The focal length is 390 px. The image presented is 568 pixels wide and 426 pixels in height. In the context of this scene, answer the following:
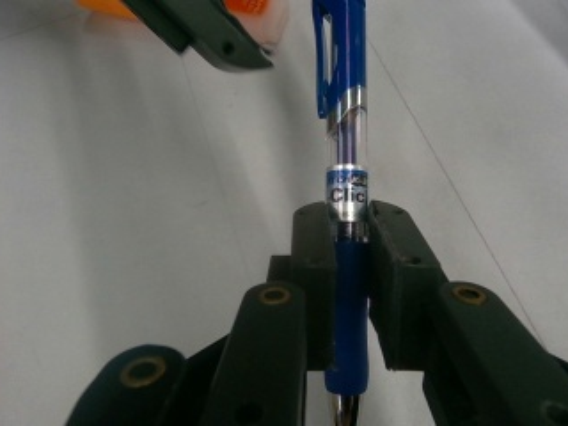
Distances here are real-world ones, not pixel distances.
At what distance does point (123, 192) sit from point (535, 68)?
19.7 centimetres

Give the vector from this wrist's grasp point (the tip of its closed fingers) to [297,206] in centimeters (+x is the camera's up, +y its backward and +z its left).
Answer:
(0.9, -5.2, 1.2)

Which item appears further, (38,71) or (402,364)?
(38,71)

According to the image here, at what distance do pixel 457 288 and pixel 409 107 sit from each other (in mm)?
124

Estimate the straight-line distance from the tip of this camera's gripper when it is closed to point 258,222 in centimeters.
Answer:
5.9

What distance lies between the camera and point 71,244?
17.4 cm

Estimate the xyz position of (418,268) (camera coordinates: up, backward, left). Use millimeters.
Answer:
(-10, -69, -25)

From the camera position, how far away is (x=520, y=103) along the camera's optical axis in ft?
0.54

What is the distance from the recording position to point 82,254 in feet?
0.56

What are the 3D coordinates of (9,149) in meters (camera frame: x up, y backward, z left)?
(0.031, -0.198, 0.133)

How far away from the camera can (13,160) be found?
19.5 centimetres

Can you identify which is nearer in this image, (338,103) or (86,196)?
(338,103)

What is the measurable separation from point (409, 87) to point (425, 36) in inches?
1.28

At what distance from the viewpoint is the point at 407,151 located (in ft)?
0.54

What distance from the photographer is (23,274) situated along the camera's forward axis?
172 mm

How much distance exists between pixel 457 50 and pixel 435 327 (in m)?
0.16

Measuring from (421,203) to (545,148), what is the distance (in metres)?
0.06

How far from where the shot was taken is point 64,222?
179 mm

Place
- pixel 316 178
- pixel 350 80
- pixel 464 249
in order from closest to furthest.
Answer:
pixel 350 80 → pixel 464 249 → pixel 316 178

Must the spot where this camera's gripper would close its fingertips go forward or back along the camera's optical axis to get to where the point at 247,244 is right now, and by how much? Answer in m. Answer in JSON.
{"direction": "forward", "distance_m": 0.050}

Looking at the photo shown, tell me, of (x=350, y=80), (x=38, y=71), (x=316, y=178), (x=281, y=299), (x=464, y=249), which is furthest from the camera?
(x=38, y=71)

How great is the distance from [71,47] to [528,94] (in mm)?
233

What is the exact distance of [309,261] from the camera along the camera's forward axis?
0.241 ft

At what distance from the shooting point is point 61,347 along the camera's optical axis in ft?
0.52

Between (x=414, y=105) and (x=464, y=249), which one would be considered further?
(x=414, y=105)

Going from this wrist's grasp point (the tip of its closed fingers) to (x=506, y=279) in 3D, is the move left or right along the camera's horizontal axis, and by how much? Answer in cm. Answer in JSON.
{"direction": "right", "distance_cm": 6.7}

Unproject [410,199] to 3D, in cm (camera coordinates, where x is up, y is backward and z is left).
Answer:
(0.6, -15.7, -5.3)
